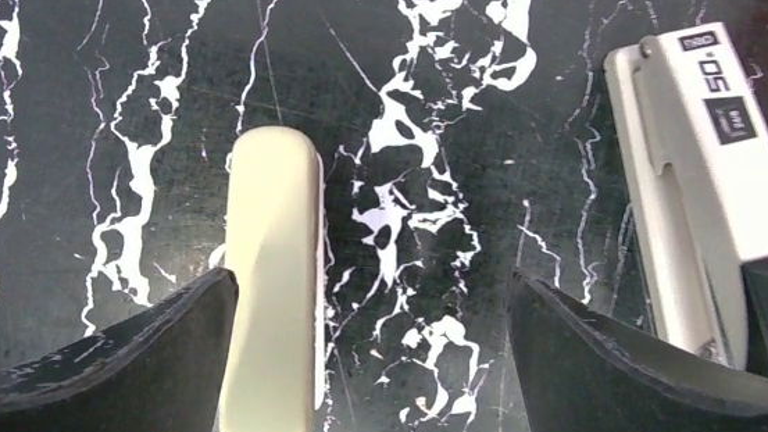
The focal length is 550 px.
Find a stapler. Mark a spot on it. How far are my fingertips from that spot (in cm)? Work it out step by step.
Where the fingertips would meet: at (371, 285), depth ~ 14.9 cm
Stapler: at (713, 204), depth ~ 17.5 cm
Ahead = object depth - fingertip depth = 17.5 - 14.9 = 2.6 cm
Right of the fingertips ~ 11.1 cm
Down from the fingertips ~ -2.2 cm
Straight-line distance = sqrt(ahead**2 + right**2 + down**2) = sqrt(2.6**2 + 11.1**2 + (-2.2)**2) = 11.6 cm
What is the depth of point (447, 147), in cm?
21.5
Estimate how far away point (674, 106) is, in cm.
18.5
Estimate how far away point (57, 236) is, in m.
0.213
